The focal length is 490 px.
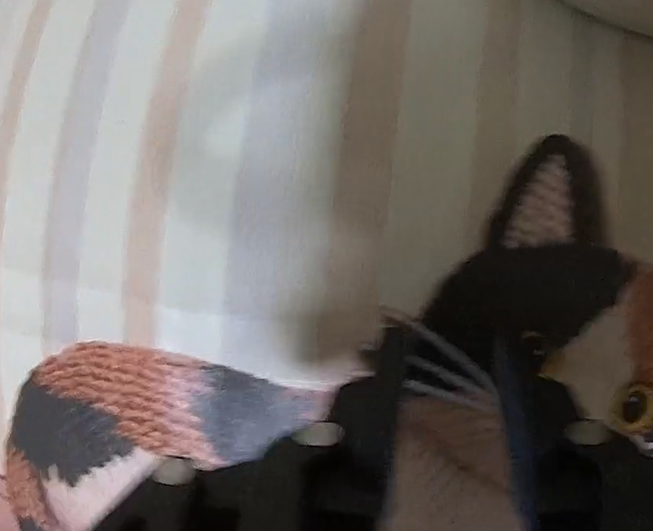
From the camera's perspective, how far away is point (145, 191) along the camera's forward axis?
0.139 metres

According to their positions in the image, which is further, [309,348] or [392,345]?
[309,348]

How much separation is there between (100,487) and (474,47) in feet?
0.616

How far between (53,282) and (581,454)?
158mm

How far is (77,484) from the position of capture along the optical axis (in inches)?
5.82

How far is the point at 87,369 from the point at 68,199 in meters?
0.055

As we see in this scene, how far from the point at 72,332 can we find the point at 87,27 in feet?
0.341

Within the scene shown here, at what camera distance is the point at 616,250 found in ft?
0.377

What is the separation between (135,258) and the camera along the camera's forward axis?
0.460 feet

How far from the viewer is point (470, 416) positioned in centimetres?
12.2

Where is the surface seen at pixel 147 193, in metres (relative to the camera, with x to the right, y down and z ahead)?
(-0.055, -0.020, 0.139)

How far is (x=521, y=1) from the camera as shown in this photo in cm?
11.8

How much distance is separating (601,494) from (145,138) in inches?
5.73

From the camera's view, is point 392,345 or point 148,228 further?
point 148,228

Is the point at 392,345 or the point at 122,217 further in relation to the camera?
the point at 122,217

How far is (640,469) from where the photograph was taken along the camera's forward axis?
0.061 m

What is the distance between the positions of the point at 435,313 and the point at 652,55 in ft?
0.336

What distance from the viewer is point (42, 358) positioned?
14.9 cm

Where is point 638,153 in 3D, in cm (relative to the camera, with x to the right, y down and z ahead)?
(8.7, -3.1, 11.3)

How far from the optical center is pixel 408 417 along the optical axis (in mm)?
125

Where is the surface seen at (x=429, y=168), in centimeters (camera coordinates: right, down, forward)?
(2.7, -2.6, 12.4)
